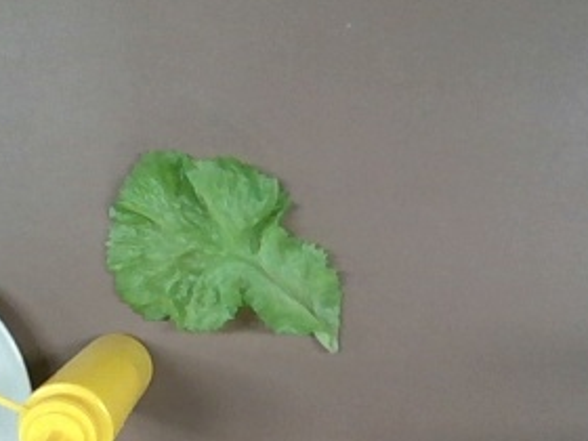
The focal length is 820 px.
Query: What's the camera's distance to the lettuce leaf at 217,246?
Result: 52.4cm.
Query: Would you say the spot at 286,238 lies more than 30cm from where the camera is? Answer yes or no.
Result: Yes.
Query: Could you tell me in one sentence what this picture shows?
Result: A green lettuce leaf lies on a plain brownish surface, with a yellow squeeze bottle and the edge of a pale round object at the lower left.
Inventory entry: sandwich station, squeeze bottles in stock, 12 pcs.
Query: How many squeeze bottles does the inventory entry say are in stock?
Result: 12 pcs
Query: how far is it the lettuce leaf at 217,246 to the spot at 561,416
Result: 25.5cm.
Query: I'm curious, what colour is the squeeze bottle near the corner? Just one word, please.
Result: Yellow
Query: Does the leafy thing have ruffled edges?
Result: Yes, its edges are ruffled.
Query: Determine the distance from the spot at 139,198 to the spot at 555,32.
Result: 28.2cm.
